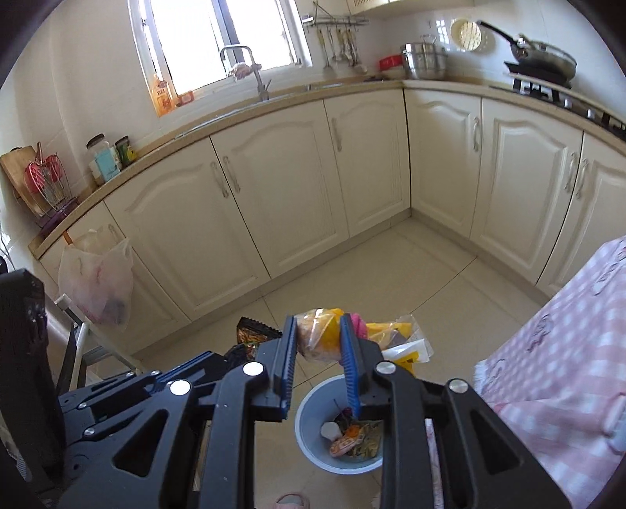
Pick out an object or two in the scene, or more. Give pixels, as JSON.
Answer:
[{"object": "step stool", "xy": [78, 345]}, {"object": "plastic bag", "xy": [97, 282]}, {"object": "pink checked tablecloth", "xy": [567, 352]}]

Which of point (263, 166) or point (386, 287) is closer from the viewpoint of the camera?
point (263, 166)

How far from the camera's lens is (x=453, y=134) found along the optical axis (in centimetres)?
77.1

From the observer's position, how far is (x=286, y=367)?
88mm

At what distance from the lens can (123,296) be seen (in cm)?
63.7

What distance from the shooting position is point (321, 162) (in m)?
0.88

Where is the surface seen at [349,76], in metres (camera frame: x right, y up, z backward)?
(0.217, 1.197, -1.206)

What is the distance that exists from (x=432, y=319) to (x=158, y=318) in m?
1.14

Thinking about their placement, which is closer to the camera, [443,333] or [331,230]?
[443,333]

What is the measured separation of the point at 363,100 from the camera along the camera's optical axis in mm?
803

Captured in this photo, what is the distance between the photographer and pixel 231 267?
0.94m

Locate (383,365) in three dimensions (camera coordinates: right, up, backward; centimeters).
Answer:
(2.5, -3.8, -8.1)

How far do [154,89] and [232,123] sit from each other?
0.75 m

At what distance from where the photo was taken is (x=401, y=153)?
1.04 meters

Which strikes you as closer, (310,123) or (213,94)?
(310,123)

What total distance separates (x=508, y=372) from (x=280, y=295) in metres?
0.97

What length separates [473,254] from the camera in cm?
101.1

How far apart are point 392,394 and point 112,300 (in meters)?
0.88
